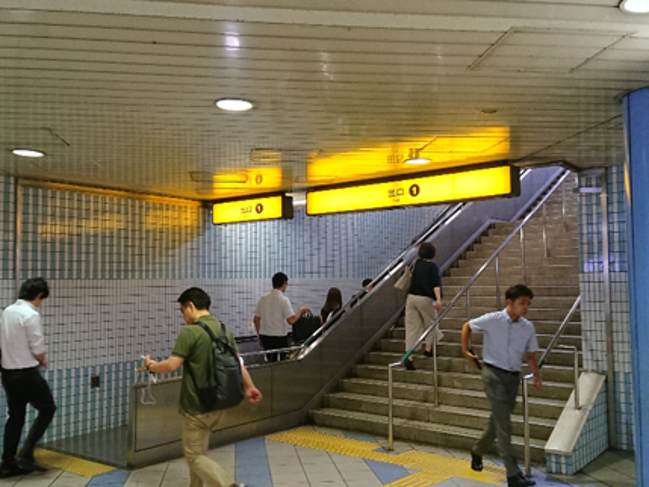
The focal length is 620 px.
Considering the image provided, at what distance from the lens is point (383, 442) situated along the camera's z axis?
707cm

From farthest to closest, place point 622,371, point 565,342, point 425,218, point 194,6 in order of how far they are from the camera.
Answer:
point 425,218 > point 565,342 > point 622,371 > point 194,6

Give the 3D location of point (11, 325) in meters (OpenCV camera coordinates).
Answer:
(-2.97, 0.78, 5.86)

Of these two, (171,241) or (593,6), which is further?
(171,241)

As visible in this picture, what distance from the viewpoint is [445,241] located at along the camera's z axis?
1163 centimetres

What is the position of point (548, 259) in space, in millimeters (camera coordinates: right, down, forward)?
(3819, 273, 10454)

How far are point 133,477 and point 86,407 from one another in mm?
2412

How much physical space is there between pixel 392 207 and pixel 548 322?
2.96 m

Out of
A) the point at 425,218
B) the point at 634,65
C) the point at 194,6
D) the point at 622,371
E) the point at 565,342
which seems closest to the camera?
the point at 194,6

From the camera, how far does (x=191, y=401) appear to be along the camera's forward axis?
15.4 feet

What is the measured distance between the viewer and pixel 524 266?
32.3 feet

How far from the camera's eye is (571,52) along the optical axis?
12.1 ft

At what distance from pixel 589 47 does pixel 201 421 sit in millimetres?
3718

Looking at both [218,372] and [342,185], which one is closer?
[218,372]

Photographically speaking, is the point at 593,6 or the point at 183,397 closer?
the point at 593,6

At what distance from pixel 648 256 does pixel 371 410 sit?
4.48m

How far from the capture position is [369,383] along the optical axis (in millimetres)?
8417

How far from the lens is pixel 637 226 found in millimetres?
4415

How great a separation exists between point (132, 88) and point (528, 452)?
4650 mm

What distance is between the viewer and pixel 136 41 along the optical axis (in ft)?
11.3

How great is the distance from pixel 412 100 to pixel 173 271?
575cm

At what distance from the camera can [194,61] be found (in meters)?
3.78

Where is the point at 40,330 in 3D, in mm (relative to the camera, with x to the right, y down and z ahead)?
(-2738, 839, 5952)
